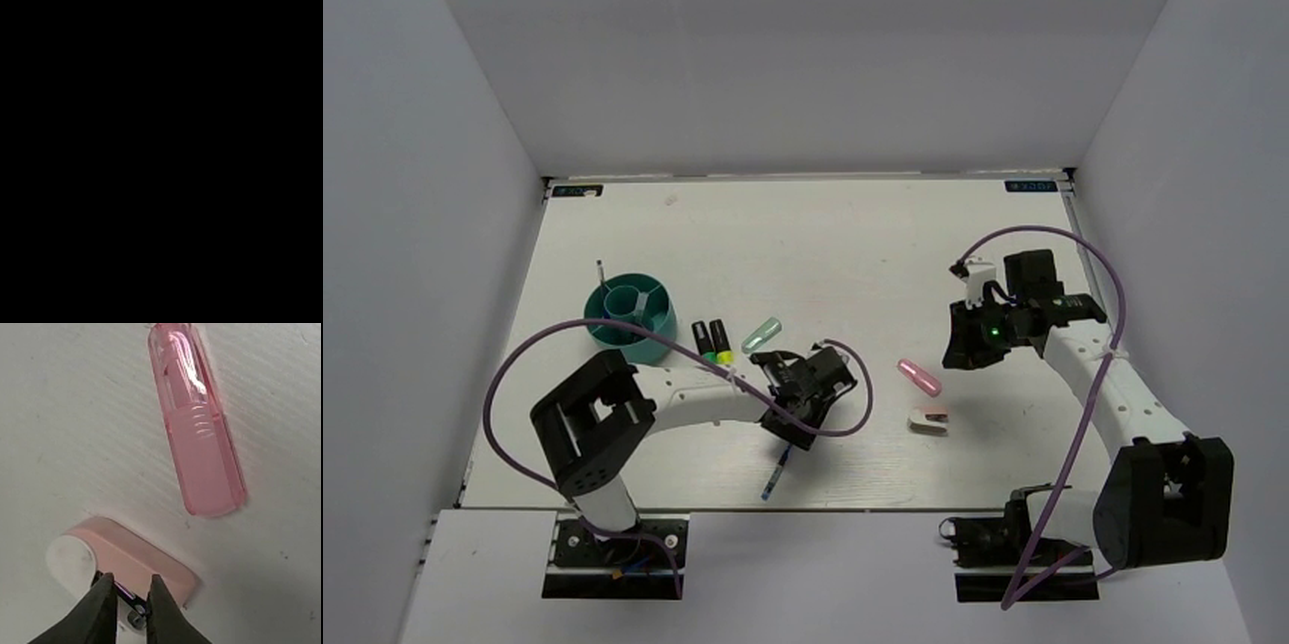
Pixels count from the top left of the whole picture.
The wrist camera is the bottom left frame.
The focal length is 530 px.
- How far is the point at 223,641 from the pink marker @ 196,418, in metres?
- Roughly 0.110 m
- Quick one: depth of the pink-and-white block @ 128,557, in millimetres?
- Roughly 235 mm
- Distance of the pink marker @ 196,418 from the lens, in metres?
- Roughly 0.224 m
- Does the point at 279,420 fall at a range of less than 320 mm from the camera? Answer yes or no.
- Yes
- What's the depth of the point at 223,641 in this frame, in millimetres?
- Roughly 254 mm
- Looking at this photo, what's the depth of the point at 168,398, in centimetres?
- Roughly 22.7 cm
